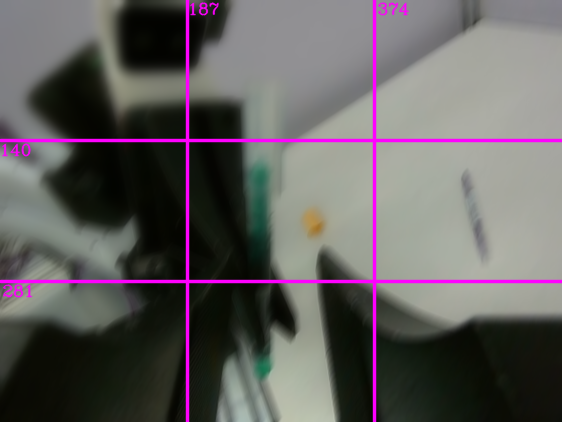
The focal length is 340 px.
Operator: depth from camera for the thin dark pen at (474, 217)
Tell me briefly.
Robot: Close to 41.0 centimeters.
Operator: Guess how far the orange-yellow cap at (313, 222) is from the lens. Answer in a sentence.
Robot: The depth is 50.7 centimeters.
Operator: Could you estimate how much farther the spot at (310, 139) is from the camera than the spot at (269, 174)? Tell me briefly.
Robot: Around 56.5 centimeters, I think.
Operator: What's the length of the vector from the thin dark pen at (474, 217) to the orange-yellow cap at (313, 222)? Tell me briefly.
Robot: About 20.9 centimeters apart.
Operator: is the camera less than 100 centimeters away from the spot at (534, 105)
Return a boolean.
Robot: true
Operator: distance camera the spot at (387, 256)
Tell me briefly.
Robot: Somewhere near 43.1 centimeters.
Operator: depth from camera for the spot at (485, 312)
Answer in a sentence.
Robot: The spot at (485, 312) sits about 34.1 centimeters away.
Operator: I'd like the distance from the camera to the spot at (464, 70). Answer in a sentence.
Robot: The spot at (464, 70) sits about 62.3 centimeters away.
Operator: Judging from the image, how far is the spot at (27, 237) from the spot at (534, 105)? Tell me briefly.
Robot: Around 70.2 centimeters, point to point.
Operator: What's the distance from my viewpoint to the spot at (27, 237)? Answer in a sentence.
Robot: The depth is 40.0 centimeters.
